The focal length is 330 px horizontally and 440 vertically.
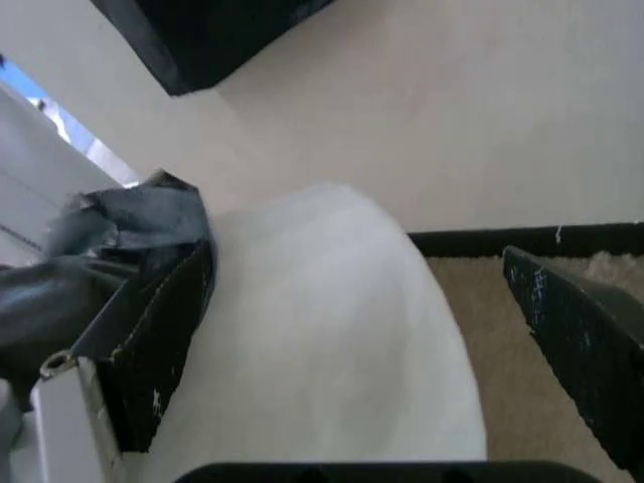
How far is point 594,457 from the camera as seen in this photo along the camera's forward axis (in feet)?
1.245

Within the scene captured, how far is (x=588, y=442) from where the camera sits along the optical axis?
38.6 centimetres

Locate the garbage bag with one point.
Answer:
(136, 221)
